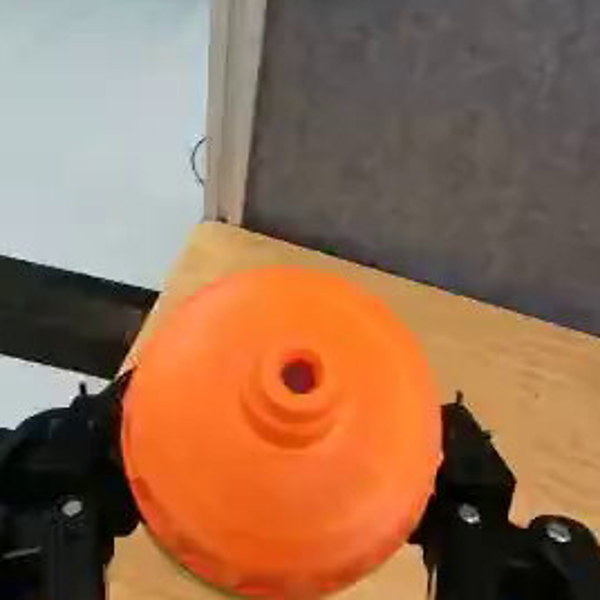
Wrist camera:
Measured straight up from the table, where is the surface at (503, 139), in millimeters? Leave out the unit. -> 184
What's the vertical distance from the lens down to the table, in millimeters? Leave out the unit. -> 448
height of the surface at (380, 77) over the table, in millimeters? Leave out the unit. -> 211
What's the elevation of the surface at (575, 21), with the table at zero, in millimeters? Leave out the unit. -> 287
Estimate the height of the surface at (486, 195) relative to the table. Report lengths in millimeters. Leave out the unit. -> 123
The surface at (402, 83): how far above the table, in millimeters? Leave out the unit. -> 210
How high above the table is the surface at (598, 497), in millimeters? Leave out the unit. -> 0
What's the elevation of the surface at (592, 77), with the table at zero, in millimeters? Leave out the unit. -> 252
